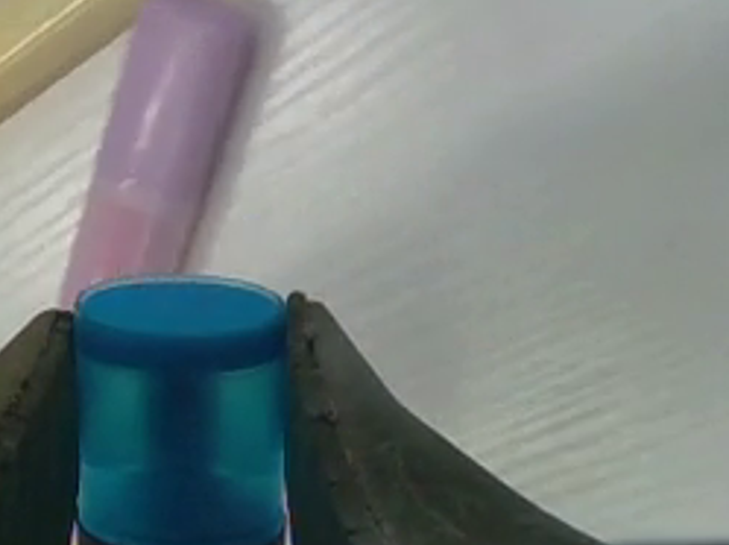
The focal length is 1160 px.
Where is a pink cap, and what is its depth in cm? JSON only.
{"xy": [191, 48], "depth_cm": 23.3}
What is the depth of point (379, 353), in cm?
24.6
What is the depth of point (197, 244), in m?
0.257
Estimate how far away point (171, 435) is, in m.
0.136
